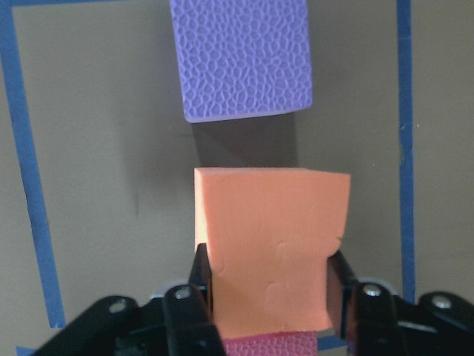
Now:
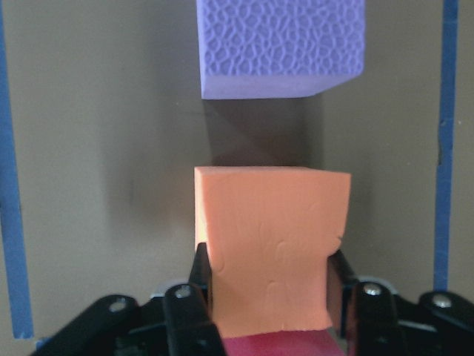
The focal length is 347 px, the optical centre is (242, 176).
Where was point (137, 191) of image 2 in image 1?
[141, 203]
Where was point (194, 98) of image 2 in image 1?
[183, 122]
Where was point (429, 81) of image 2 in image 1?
[388, 91]
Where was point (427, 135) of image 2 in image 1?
[389, 138]
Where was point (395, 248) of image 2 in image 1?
[366, 238]
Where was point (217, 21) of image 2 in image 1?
[191, 76]
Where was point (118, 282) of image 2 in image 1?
[131, 279]
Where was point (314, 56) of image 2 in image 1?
[271, 96]
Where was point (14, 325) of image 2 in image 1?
[49, 318]
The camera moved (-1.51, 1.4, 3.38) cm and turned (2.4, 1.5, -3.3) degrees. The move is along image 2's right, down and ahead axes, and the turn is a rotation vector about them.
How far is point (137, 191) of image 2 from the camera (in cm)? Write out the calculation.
In image 1: (141, 203)
Lens distortion: small
Corrected for the turn = (141, 203) rotated by (-2.4, -1.5, 3.3) degrees = (129, 212)
Disparity in y = 212 - 191 = 21 px
Pixels from centre = 212 - 176 = 36 px
Depth = (focal length * move down - pixels from centre * move ahead) / disparity = (347 * 1.4 - 36 * 3.38) / 21 = (485.8 - 121.68) / 21 = 364.12 / 21 = 17.3 cm
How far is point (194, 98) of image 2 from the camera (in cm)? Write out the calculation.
In image 1: (183, 122)
Lens distortion: small
Corrected for the turn = (183, 122) rotated by (-2.4, -1.5, 3.3) degrees = (177, 133)
Disparity in y = 133 - 98 = 35 px
Pixels from centre = 133 - 176 = -43 px
Depth = (focal length * move down - pixels from centre * move ahead) / disparity = (347 * 1.4 - (-43) * 3.38) / 35 = (485.8 - (-145.34)) / 35 = 631.14 / 35 = 18.0 cm
